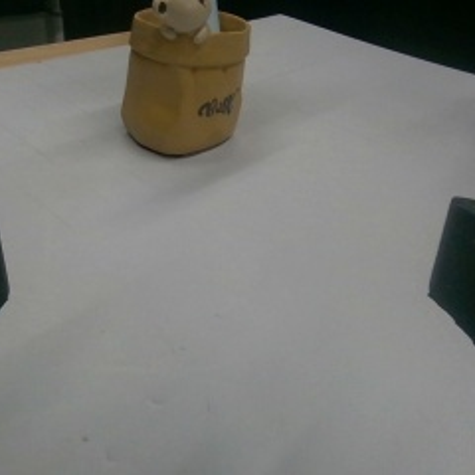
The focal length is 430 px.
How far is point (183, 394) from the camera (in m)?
0.157
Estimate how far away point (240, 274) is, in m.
0.210
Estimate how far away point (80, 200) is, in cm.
24.2
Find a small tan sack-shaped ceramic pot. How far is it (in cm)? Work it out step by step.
Position in the image: (181, 103)
Endpoints: (175, 155), (190, 35)
Apparent span = √((190 − 175)² + (155 − 35)²) = 121 px
Physical span ≈ 7.3 cm
Distance = focal length × physical span / apparent span = 430 × 7.3 / 121 = 25.9 cm
